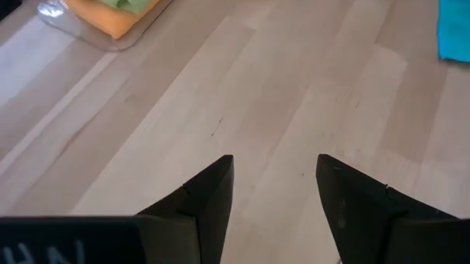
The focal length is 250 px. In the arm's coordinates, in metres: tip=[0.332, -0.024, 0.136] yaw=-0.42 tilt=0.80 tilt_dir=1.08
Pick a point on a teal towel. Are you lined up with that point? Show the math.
Teal towel: at (466, 23)
Going straight down, the gripper lands at: (251, 212)
Error right in the picture ≈ 0.277 m
Error up in the picture ≈ 0.229 m
Picture right, in the arm's axes = (cos(yaw), sin(yaw)) = (cos(-0.42), sin(-0.42)) = (0.913, -0.408)
Picture up, in the arm's axes = (-sin(yaw), cos(yaw)) = (0.408, 0.913)
Move = error right · picture right + error up · picture up = 0.277 · (0.913, -0.408) + 0.229 · (0.408, 0.913) = (0.346, 0.096) m
Goal = tip + move = (0.332, -0.024) + (0.346, 0.096) = (0.678, 0.072) m
Distance to move = √(0.346² + 0.096²) = 0.359 m
Lined up (within 0.02 m)? 0.359 ≥ 0.02, so no
